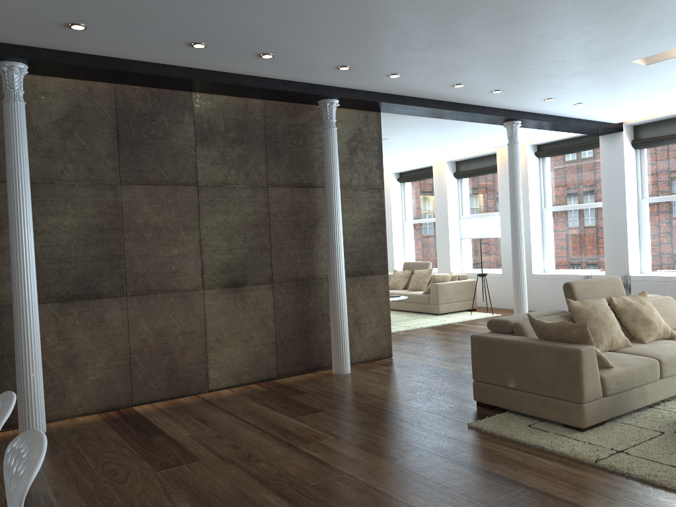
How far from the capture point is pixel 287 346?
6159mm

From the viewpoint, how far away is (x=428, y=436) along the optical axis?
4.09m

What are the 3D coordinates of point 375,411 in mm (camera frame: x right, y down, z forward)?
(308, 1283, 4750)

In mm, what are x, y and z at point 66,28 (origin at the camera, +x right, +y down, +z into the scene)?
(-1931, -1598, 4162)

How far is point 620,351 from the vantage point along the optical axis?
4.78 metres

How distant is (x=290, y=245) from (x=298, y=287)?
46 cm

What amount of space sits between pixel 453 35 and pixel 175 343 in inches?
144

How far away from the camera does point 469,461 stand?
3593 millimetres

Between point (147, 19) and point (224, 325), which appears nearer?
point (147, 19)

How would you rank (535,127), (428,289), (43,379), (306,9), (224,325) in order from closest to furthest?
1. (306,9)
2. (43,379)
3. (224,325)
4. (535,127)
5. (428,289)

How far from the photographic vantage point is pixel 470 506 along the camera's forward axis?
2.99 metres

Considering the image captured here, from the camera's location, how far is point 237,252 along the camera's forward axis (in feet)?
19.2

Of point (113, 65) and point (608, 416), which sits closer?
point (608, 416)

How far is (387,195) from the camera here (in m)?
13.8

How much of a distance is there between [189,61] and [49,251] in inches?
78.3

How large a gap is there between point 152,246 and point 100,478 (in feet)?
7.59

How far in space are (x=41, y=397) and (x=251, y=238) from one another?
2.36m

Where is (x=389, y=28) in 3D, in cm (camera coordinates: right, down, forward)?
(40, -172, 447)

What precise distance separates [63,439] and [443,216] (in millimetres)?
9232

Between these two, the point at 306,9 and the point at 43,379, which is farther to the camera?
the point at 43,379

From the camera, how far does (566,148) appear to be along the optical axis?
10042 millimetres

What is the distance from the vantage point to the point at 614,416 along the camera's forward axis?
414cm

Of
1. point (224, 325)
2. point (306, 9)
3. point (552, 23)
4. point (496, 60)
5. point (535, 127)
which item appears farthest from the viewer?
point (535, 127)
